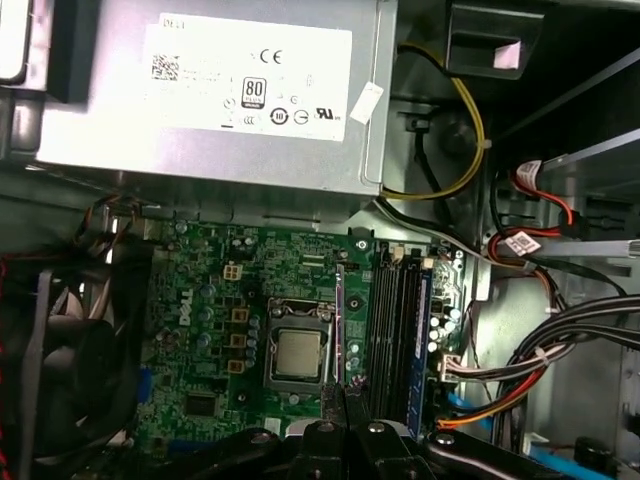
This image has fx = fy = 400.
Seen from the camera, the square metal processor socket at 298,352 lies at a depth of 283 millimeters.
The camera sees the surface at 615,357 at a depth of 315 millimeters.
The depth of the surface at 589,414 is 312 millimeters.
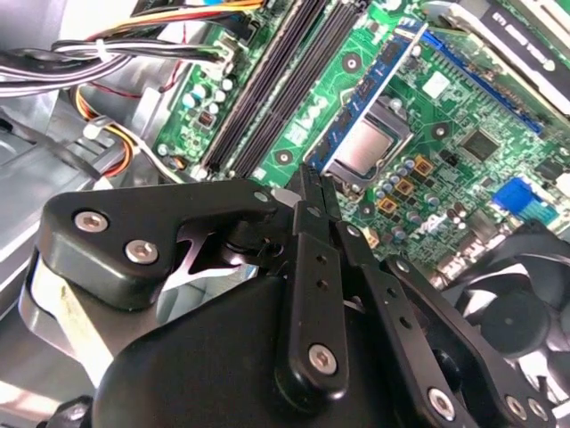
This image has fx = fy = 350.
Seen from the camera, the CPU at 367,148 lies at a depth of 235 millimeters.
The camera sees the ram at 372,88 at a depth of 174 millimeters.
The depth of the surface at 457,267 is 283 millimeters.
